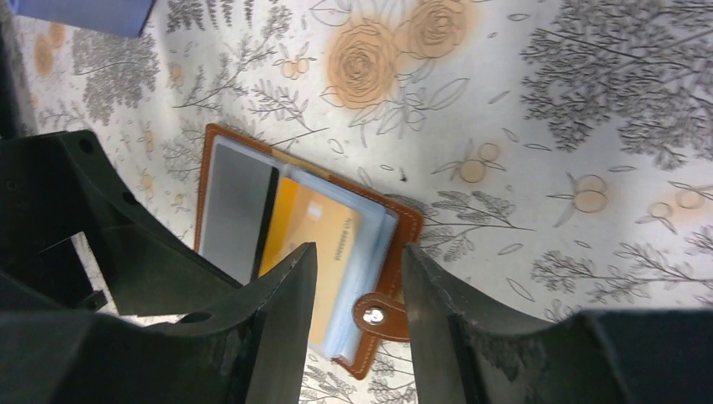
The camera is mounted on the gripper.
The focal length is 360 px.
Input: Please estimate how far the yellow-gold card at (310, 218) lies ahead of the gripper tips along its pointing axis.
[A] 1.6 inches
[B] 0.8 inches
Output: [A]
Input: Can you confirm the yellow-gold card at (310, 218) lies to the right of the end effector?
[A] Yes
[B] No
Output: [B]
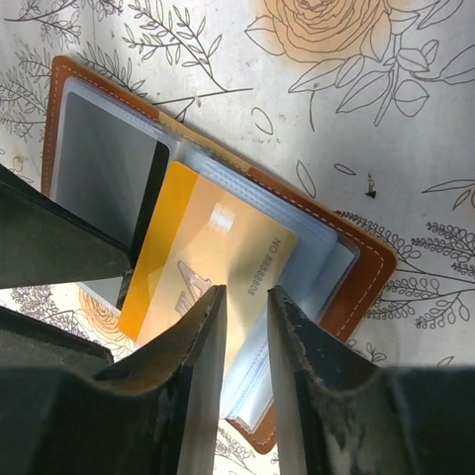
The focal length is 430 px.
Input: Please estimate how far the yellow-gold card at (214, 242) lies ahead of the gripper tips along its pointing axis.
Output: 0.7 inches
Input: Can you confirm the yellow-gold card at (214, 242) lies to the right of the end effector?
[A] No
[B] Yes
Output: [A]
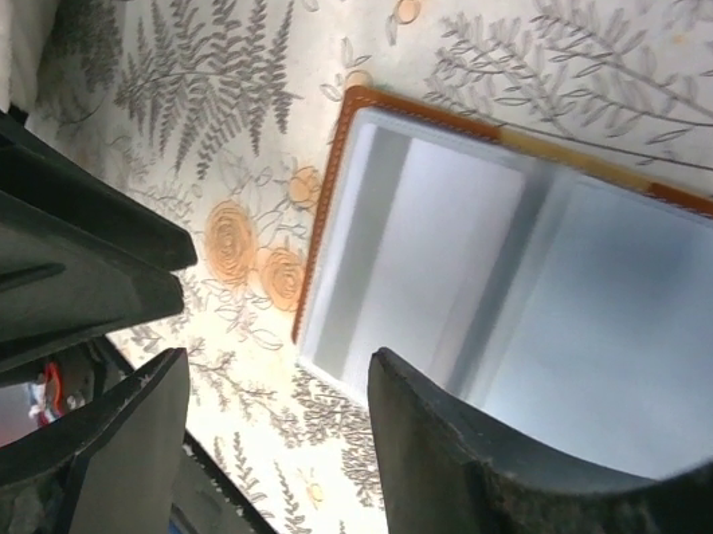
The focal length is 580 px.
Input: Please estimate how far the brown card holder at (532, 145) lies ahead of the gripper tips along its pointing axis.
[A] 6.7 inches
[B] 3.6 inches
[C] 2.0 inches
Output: [C]
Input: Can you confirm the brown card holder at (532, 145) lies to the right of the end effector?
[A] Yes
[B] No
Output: [A]
